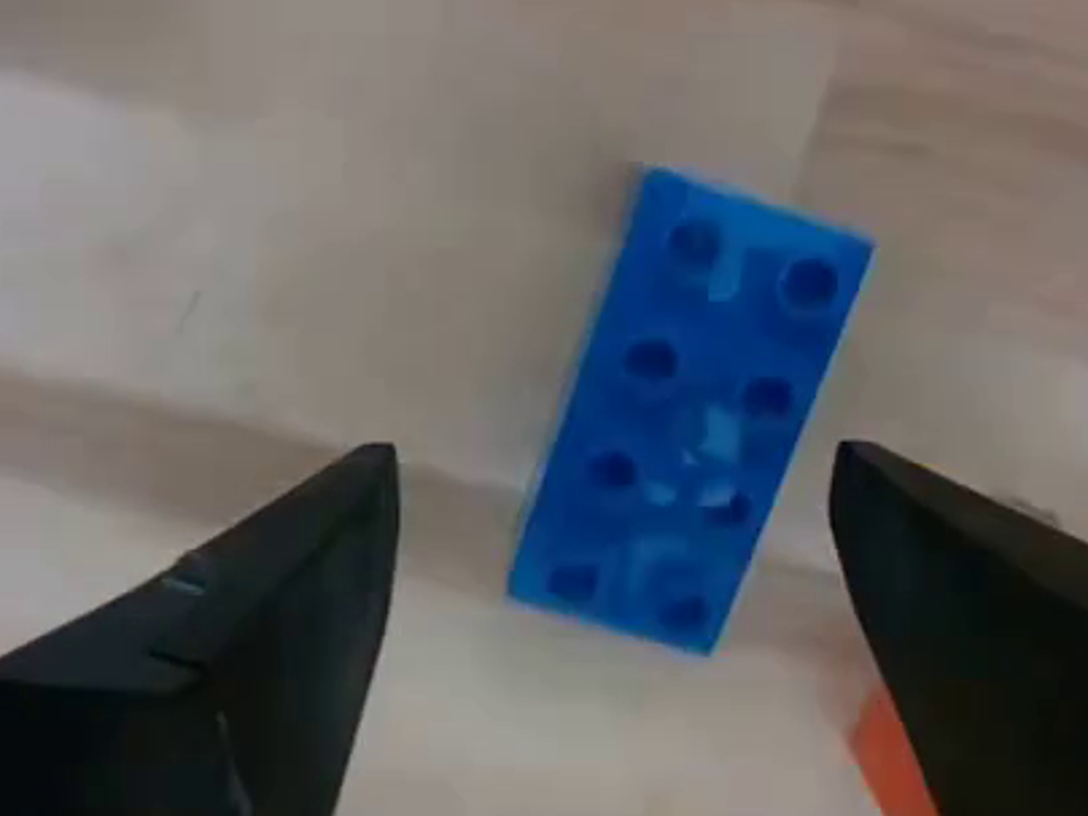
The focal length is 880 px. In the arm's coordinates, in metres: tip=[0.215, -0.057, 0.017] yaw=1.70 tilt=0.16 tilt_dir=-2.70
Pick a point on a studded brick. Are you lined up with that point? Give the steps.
Studded brick: at (693, 410)
Spot straight below the gripper: (636, 463)
Error right in the picture ≈ 0.007 m
Error up in the picture ≈ 0.007 m
Picture right, in the arm's axes = (cos(yaw), sin(yaw)) = (cos(1.70), sin(1.70)) = (-0.129, 0.992)
Picture up, in the arm's axes = (-sin(yaw), cos(yaw)) = (-0.992, -0.129)
Move = error right · picture right + error up · picture up = 0.007 · (-0.129, 0.992) + 0.007 · (-0.992, -0.129) = (-0.008, 0.006) m
New position = tip + move = (0.215, -0.057) + (-0.008, 0.006) = (0.207, -0.051) m
Distance to move = √((-0.008)² + 0.006²) = 0.010 m
Lined up (within 0.02 m)? 0.010 < 0.02, so yes
